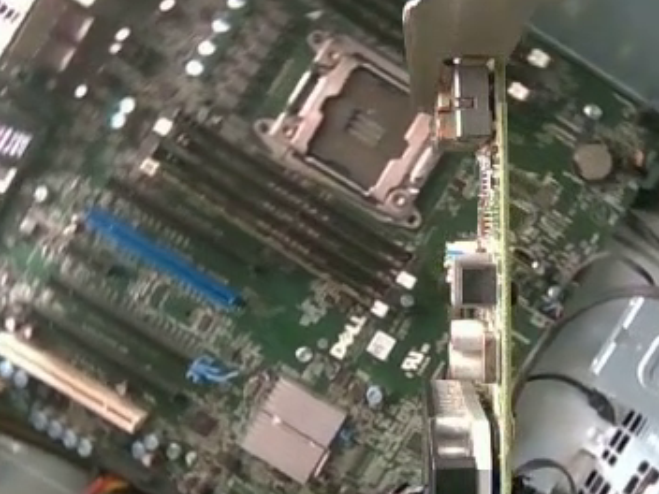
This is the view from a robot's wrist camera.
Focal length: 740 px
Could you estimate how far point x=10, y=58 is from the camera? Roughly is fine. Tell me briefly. Point x=10, y=58 sits 39 cm from the camera.
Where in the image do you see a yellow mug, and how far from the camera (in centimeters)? I can't see the yellow mug here.
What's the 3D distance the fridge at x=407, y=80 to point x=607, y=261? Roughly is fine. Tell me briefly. I don't see any fridge in this image.
